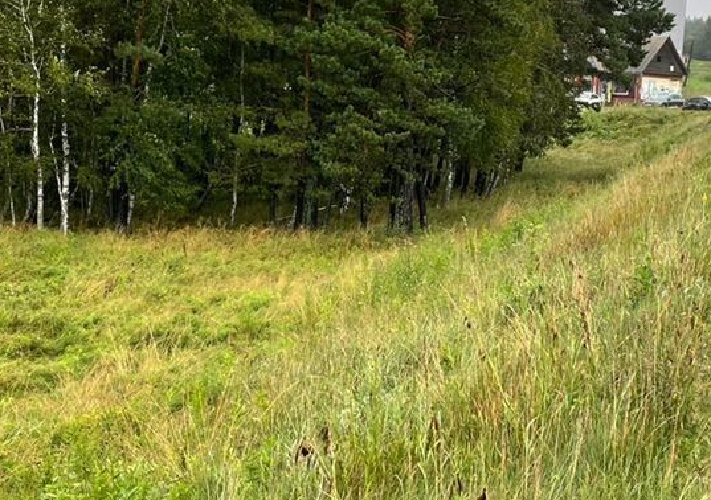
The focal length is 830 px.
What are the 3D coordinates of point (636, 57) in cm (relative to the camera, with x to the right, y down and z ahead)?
(1219, -836, 3499)

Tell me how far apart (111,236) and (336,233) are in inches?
241

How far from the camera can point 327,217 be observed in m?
26.6

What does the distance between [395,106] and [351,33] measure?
2420 millimetres

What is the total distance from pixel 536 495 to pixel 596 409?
101 cm

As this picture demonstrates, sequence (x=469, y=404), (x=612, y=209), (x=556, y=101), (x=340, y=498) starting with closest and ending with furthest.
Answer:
(x=340, y=498)
(x=469, y=404)
(x=612, y=209)
(x=556, y=101)

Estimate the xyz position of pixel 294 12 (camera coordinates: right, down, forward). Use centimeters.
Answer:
(-169, -674, 2315)

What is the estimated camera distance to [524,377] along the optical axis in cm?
429

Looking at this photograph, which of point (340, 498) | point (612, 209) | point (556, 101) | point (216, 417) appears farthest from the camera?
point (556, 101)

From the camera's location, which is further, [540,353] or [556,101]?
[556,101]

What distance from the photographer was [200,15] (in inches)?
908

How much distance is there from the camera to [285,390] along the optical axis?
642cm

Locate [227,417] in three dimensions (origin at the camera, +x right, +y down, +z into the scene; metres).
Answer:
(-0.98, 1.28, 6.51)

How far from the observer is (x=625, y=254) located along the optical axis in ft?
25.2

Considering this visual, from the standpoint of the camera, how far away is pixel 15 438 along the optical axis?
793 cm

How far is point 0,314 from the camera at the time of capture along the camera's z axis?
570 inches

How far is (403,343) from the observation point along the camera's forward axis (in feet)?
21.3

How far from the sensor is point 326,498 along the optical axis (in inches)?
138

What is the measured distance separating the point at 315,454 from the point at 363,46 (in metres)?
19.0

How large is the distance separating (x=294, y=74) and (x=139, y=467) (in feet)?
62.5

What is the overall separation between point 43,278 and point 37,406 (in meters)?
8.32

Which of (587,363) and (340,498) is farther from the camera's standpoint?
(587,363)

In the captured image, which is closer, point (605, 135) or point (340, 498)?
point (340, 498)
